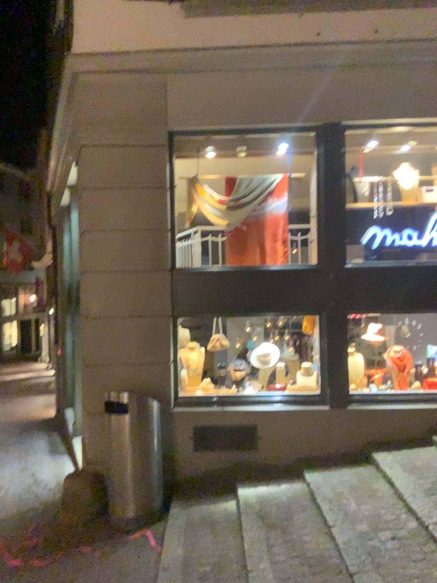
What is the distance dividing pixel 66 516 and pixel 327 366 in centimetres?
284

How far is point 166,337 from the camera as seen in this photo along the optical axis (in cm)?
484

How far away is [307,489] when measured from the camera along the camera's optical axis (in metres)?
4.26

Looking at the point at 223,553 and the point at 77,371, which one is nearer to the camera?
the point at 223,553

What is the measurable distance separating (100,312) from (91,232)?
31.4 inches

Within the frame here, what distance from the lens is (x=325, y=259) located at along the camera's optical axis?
4.93 meters

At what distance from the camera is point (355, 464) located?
473cm

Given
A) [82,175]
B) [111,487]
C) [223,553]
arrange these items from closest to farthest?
[223,553] → [111,487] → [82,175]

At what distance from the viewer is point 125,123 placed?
4.78 meters

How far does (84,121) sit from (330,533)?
4.22 metres

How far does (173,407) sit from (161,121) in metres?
2.87

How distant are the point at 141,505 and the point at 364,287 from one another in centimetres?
299

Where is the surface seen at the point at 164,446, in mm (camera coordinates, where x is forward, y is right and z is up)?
(4836, -537, -1614)

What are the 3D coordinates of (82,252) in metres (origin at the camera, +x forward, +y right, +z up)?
(4.81, -1.35, 0.32)

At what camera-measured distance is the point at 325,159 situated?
193 inches

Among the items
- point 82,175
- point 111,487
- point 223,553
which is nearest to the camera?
point 223,553

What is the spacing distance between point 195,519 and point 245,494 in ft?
1.63

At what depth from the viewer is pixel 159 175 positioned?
190 inches

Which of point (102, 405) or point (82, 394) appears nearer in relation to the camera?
point (102, 405)

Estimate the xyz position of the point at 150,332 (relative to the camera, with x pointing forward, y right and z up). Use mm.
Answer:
(4836, -674, -474)

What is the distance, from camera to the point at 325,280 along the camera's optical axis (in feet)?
16.1

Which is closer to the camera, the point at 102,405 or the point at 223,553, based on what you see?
the point at 223,553

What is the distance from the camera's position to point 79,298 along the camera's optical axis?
484cm
